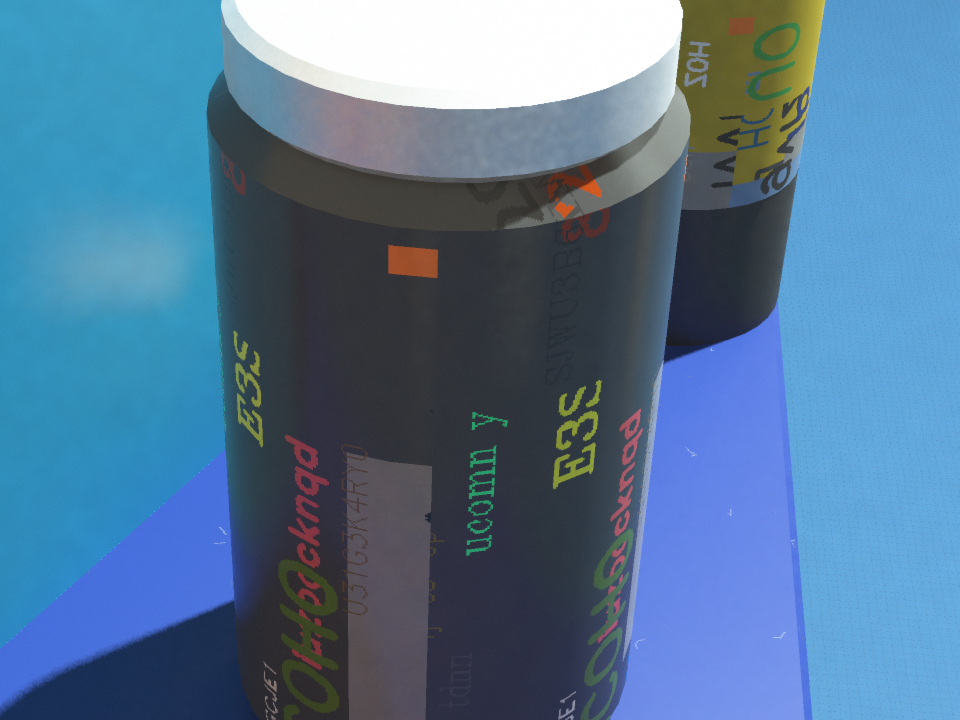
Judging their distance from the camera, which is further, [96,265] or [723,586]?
[723,586]

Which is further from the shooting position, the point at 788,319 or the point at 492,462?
the point at 788,319

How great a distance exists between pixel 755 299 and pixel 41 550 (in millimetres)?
192

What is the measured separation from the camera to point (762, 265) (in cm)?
45.8

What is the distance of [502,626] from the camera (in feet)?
1.02

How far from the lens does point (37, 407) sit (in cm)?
35.2

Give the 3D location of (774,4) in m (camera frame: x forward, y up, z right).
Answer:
(0.411, 0.080, 0.066)

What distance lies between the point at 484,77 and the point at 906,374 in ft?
5.27

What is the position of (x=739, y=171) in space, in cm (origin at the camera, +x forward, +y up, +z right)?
(43.5, 4.5, 6.2)

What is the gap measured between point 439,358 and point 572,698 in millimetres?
86

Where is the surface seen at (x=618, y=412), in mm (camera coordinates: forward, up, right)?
(297, -9, 23)

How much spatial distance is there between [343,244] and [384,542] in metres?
0.06

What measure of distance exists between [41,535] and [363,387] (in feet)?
0.38

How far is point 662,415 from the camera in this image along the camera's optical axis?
43.8 cm

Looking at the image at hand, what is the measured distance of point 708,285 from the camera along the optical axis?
452mm

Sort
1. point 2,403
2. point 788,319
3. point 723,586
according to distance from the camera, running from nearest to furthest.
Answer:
1. point 2,403
2. point 723,586
3. point 788,319

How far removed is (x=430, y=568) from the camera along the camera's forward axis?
0.30 meters

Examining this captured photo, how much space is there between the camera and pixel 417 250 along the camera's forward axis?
264mm

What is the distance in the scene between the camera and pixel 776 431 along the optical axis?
1.426ft

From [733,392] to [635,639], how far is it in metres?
0.09

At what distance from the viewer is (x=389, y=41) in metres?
0.27

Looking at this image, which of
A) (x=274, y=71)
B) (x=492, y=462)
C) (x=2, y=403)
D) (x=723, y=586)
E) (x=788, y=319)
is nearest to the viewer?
(x=274, y=71)

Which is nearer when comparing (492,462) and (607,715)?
(492,462)
